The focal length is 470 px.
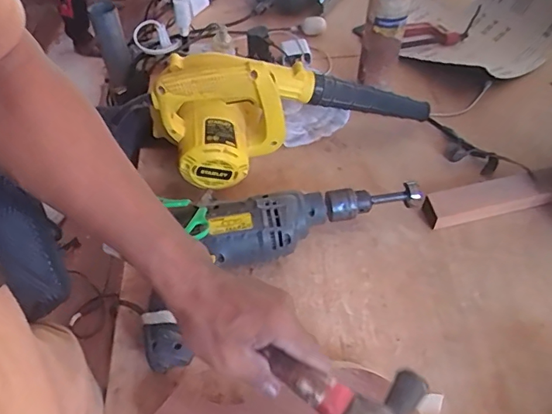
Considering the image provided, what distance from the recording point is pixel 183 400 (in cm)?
45.0

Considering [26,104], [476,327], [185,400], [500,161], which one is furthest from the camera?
[500,161]

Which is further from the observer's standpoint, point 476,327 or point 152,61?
point 152,61

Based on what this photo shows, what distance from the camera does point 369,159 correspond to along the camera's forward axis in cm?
70.7

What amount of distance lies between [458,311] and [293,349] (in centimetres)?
26.3

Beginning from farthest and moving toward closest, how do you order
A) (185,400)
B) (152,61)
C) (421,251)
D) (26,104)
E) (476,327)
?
(152,61) → (421,251) → (476,327) → (185,400) → (26,104)

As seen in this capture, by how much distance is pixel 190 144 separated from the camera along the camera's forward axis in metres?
0.571

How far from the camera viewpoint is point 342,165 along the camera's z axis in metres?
0.695

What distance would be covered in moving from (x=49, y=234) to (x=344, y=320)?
0.325m

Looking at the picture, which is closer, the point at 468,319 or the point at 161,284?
the point at 161,284

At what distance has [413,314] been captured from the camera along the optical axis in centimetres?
53.8

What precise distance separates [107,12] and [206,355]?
25.71 inches

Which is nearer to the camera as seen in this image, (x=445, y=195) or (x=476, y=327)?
(x=476, y=327)

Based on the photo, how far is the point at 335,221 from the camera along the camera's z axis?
1.975 ft

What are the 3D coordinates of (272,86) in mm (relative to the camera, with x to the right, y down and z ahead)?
(-5, -144, 556)

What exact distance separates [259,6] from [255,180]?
0.458 metres

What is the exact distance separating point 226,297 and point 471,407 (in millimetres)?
290

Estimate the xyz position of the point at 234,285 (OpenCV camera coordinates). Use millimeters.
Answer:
(-33, 62, 369)

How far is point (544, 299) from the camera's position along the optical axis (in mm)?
548

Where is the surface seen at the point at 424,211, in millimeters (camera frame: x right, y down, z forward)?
(199, 6, 625)

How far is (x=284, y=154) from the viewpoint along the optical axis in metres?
0.711

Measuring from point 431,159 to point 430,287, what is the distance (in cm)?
21.6

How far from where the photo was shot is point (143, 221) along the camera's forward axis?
1.190ft
